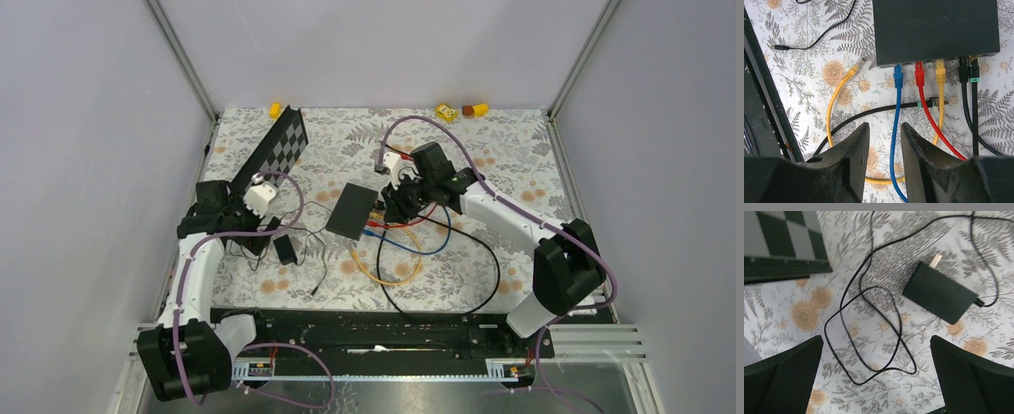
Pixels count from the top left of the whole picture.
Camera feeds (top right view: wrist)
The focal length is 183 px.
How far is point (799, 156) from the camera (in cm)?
33.1
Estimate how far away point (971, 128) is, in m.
0.245
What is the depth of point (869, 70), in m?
0.287
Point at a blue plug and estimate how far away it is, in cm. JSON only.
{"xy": [898, 77], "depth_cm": 25.9}
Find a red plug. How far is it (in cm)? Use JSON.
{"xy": [919, 76], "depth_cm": 25.2}
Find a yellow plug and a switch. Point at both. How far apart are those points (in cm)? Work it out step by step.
Yellow plug: pixel (939, 74), depth ≈ 24.6 cm
Switch: pixel (935, 29), depth ≈ 23.9 cm
Gap across the image ≈ 5.8 cm
Depth gap = 24.6 - 23.9 = 0.7 cm
Straight-line distance = sqrt(gap across the image^2 + depth gap^2) = sqrt(5.8^2 + 0.7^2) = 5.8 cm
